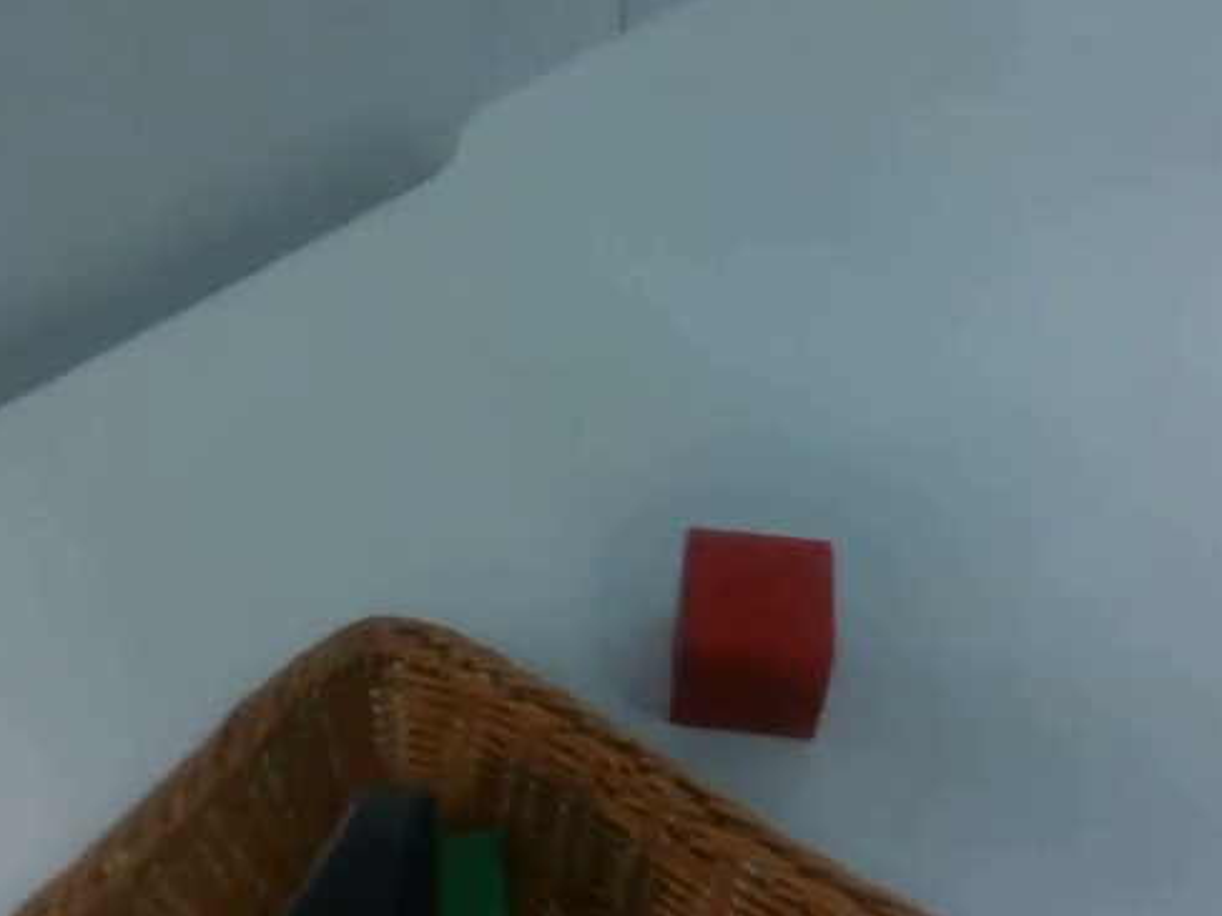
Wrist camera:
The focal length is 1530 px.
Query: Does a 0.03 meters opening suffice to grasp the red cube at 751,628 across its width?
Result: nope
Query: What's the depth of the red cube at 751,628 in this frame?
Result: about 49.5 centimeters
